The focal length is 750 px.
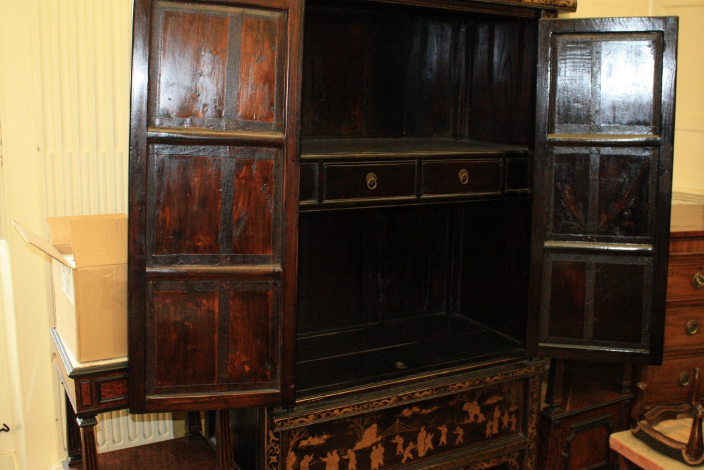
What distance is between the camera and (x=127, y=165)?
7.93 ft

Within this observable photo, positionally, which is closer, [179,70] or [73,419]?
[179,70]

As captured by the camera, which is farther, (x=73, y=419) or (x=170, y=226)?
(x=73, y=419)

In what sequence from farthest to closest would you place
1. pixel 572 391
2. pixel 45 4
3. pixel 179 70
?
pixel 572 391 > pixel 45 4 > pixel 179 70

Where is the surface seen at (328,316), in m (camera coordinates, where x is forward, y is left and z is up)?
(2.88, 0.09, -0.31)

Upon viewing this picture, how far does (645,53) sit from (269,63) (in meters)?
1.28

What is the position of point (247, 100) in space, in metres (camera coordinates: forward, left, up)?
(1.96, 0.27, 0.35)

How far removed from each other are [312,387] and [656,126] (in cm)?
141

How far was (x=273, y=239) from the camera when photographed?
2.03 meters

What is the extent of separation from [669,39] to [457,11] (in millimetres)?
695

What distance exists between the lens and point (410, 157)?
2361 mm

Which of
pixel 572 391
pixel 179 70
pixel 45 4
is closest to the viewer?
pixel 179 70

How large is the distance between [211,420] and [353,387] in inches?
24.0

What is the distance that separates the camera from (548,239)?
256 cm

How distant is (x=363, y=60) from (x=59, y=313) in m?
1.38

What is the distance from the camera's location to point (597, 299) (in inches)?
101

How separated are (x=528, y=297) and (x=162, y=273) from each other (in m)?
1.31

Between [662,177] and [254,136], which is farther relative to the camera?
[662,177]

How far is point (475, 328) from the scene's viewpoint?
2.99 meters

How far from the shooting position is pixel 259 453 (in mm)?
2206

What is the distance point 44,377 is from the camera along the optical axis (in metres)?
2.55

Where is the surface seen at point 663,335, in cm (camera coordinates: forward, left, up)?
(254, -108, -35)

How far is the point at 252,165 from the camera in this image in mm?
1978
